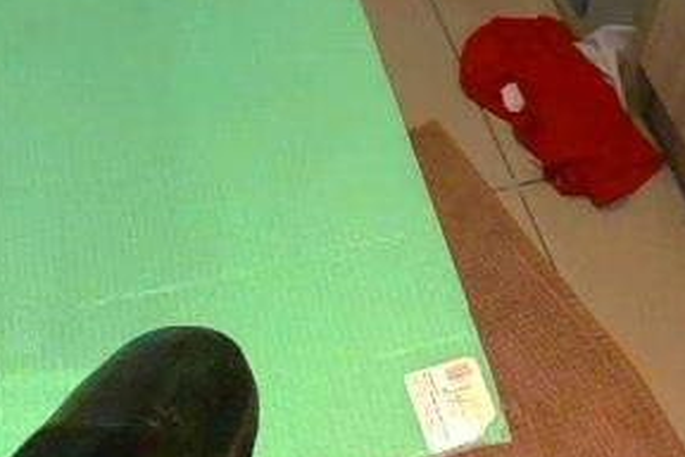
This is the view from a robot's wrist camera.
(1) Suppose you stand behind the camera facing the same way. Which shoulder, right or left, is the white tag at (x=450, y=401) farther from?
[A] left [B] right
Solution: A
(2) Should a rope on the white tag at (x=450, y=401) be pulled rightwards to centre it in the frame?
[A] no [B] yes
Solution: A
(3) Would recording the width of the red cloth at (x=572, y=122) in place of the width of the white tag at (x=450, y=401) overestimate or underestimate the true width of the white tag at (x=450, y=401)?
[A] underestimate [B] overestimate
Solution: B
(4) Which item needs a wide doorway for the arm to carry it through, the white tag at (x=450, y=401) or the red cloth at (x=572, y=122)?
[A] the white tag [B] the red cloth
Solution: B
